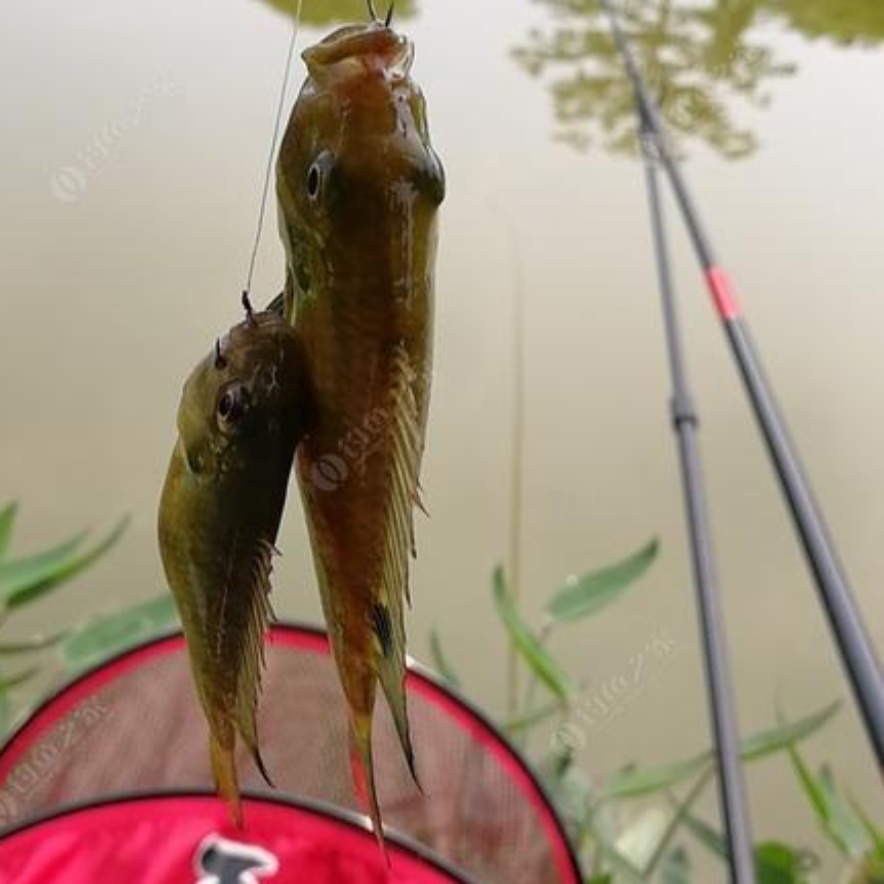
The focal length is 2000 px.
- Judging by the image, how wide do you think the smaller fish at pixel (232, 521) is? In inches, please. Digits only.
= 1
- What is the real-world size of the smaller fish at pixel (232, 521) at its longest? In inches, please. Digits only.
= 4
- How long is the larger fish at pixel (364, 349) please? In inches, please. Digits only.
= 6
